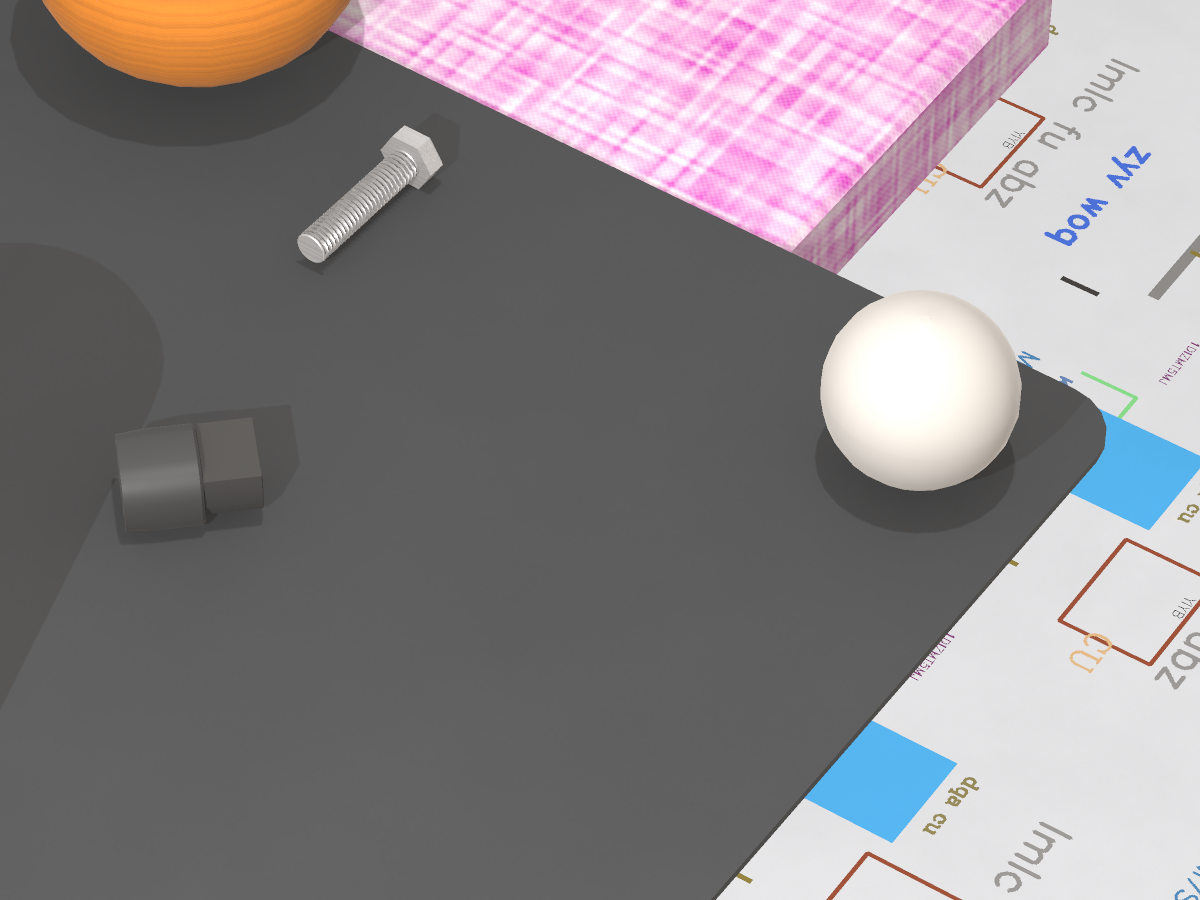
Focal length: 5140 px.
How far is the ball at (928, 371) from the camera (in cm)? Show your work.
Real size ≈ 4.2 cm
Endpoints: (880, 481), (961, 299)
Apparent size = √((961 - 880)² + (481 - 299)²) = 199 px
Distance = focal length · real size / apparent size = 5140 · 4.2 / 199 = 108.5 cm
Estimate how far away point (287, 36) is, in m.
1.161
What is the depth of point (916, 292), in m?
1.091
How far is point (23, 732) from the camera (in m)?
1.057
